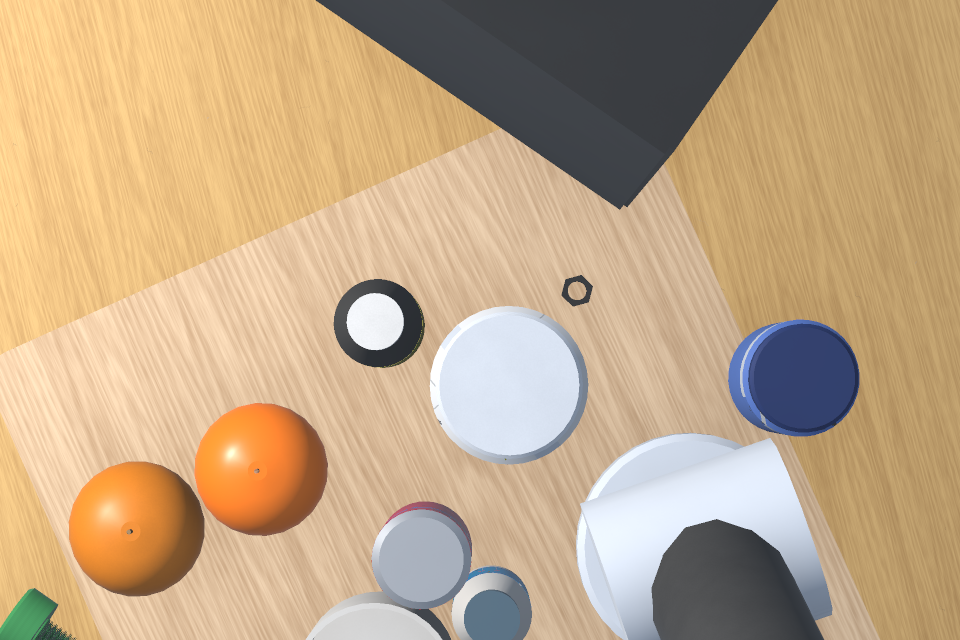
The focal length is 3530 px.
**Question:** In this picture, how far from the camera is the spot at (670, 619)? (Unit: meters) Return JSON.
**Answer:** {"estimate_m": 1.76}

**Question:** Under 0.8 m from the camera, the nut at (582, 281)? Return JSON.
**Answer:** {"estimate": false}

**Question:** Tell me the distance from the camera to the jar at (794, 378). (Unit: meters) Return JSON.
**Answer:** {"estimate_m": 1.87}

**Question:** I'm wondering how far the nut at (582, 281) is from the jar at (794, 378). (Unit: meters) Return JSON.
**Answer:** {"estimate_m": 0.18}

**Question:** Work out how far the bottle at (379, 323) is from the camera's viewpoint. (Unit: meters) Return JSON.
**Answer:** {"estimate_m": 1.86}

